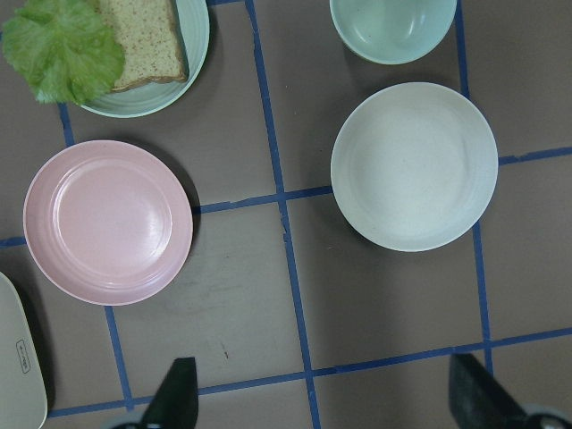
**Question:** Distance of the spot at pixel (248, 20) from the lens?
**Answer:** The spot at pixel (248, 20) sits about 0.48 metres away.

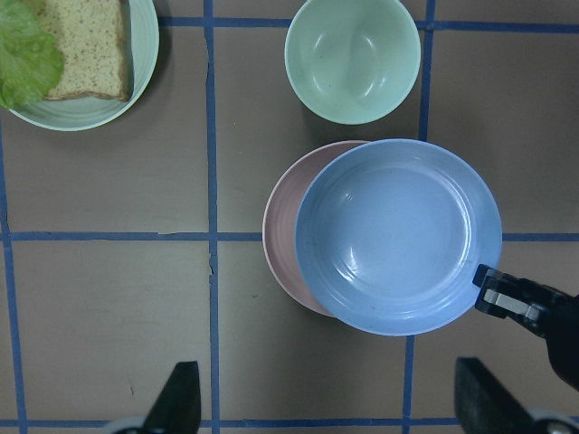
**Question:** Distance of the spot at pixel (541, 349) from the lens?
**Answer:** The spot at pixel (541, 349) sits about 0.54 metres away.

